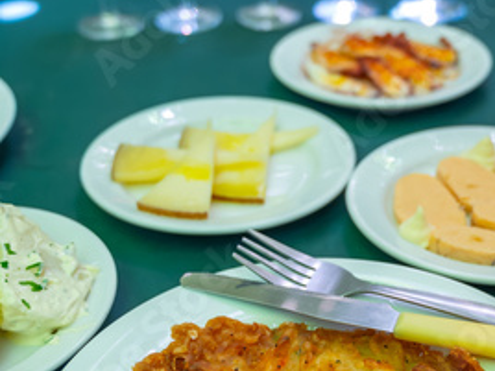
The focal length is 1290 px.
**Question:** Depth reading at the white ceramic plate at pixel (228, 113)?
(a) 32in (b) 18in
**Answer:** a

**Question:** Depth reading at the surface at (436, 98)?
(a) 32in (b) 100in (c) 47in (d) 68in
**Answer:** a

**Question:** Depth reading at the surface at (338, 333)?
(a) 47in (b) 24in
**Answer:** b

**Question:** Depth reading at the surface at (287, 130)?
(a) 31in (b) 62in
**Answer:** a

